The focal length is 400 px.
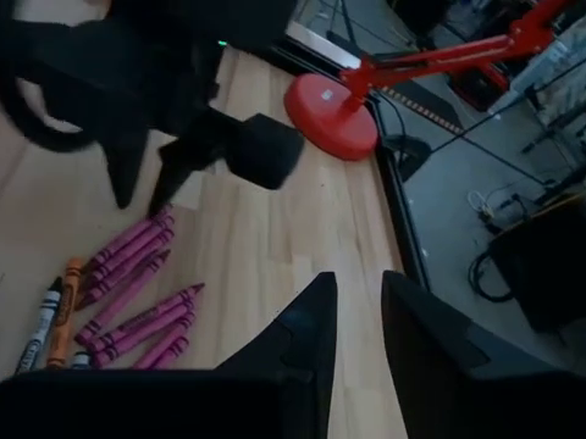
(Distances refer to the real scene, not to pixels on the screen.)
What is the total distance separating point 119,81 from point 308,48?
507 millimetres

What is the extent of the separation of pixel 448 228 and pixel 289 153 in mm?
2182

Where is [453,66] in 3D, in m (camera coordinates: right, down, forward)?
(0.211, -0.201, 0.505)

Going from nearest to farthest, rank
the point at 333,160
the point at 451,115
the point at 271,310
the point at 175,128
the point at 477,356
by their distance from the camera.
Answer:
1. the point at 477,356
2. the point at 175,128
3. the point at 271,310
4. the point at 333,160
5. the point at 451,115

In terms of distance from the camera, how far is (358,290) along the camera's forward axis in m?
0.408

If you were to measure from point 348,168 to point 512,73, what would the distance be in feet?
12.931

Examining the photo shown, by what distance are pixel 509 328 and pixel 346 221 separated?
1921mm

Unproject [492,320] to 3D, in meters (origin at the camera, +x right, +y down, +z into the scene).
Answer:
(1.009, 0.509, 1.925)

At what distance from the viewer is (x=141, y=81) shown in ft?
0.610

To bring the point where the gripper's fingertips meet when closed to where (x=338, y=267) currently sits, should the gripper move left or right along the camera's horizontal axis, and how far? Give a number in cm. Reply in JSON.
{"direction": "right", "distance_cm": 3.0}

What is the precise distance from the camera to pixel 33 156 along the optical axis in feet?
1.019

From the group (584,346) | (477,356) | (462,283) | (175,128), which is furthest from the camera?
(584,346)

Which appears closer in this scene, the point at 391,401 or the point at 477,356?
the point at 477,356

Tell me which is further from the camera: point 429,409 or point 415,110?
point 415,110

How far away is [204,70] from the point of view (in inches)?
9.15

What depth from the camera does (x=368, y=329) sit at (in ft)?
1.264

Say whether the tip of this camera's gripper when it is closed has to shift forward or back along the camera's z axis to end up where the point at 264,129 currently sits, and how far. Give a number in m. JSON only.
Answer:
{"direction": "forward", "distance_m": 0.132}

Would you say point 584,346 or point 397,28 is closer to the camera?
point 584,346

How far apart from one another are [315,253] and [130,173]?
197 millimetres

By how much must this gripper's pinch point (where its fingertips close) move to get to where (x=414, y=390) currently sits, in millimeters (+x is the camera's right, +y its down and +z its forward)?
(5, 15, -32)

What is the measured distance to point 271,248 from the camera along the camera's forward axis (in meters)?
0.381

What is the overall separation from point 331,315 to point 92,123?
0.166 m

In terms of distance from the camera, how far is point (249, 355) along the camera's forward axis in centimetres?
6.2

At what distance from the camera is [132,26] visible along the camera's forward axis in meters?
0.206

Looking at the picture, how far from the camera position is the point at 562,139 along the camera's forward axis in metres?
4.066

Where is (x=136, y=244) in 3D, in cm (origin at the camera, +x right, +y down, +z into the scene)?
(-11.7, 1.9, 30.6)

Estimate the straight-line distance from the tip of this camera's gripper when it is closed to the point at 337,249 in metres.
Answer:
0.323
